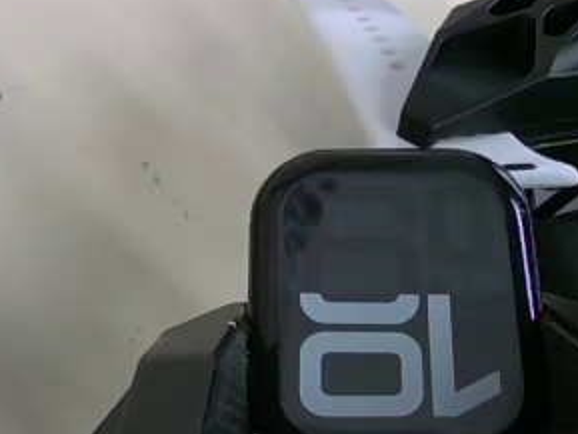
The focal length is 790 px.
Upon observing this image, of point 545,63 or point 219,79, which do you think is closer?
point 545,63

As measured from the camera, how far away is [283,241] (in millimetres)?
96

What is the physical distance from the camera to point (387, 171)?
98 millimetres

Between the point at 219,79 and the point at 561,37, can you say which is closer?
the point at 561,37

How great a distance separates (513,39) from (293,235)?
4.4 centimetres

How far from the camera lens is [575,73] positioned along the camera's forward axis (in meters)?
0.10

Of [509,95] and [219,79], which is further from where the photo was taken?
[219,79]

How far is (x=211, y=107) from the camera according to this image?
222mm

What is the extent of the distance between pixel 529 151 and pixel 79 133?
115 mm

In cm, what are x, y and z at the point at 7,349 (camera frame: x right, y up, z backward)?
(-5.5, -2.6, -15.5)

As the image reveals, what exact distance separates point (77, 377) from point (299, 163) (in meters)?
0.09

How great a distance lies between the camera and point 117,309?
0.18m

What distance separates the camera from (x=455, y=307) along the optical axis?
9.0 centimetres

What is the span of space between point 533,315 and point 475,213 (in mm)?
14

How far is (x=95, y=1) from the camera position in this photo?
0.682ft

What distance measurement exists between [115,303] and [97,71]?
6.0 cm

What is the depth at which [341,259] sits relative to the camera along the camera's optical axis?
0.09 metres

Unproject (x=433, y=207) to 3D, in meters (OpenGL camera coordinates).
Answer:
(0.018, 0.001, -0.096)

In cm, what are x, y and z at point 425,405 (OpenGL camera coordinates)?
(1.5, -2.1, -8.6)

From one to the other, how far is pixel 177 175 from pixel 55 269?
4.6 cm

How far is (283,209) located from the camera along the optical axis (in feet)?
0.32
